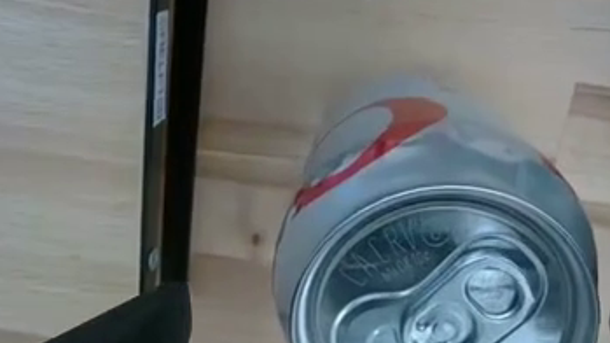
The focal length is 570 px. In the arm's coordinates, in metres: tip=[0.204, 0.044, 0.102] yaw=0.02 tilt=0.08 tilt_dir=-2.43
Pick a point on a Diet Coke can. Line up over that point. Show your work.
Diet Coke can: pixel (439, 324)
Going straight down, the gripper lands at: (412, 304)
Gap right in the image ≈ 0.005 m
Gap up in the image ≈ -0.004 m
Image right, in the arm's axes = (cos(yaw), sin(yaw)) = (cos(0.02), sin(0.02)) = (1.000, 0.020)
Image up, in the arm's axes = (-sin(yaw), cos(yaw)) = (-0.020, 1.000)
Move = gap right × image right + gap up × image up = 0.005 × (1.000, 0.020) + (-0.004) × (-0.020, 1.000) = (0.005, -0.004) m
Goal = tip + move = (0.204, 0.044) + (0.005, -0.004) = (0.209, 0.040) m
Length of the move = √(0.005² + (-0.004)²) = 0.006 m
Lined up to begin with (within 0.02 m)? 0.006 < 0.02, so yes
